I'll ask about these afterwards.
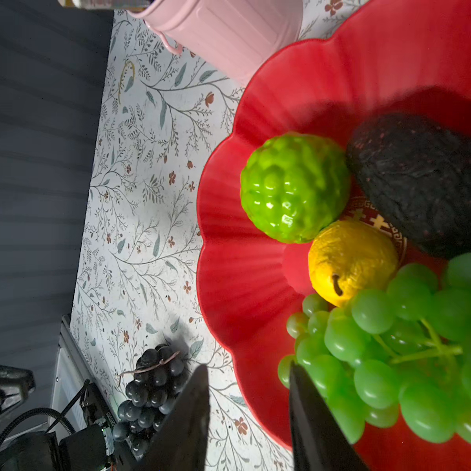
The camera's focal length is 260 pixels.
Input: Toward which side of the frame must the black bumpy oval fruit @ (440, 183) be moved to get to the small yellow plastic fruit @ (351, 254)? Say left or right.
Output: left
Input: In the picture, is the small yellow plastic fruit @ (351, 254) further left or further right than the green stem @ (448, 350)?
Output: left
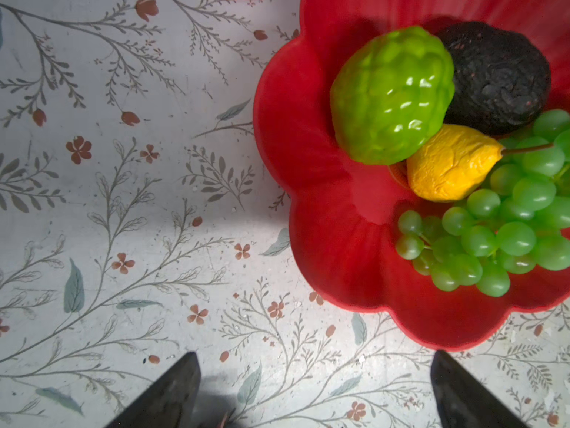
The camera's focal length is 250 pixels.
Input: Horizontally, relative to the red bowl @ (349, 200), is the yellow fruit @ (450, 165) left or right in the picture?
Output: right
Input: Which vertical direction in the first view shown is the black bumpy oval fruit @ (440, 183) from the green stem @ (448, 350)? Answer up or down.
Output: up
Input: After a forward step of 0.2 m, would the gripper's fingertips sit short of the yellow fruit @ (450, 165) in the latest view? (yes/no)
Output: no
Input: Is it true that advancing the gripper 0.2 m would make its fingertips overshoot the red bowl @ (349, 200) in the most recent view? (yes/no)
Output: yes
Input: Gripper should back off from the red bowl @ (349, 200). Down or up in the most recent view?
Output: down
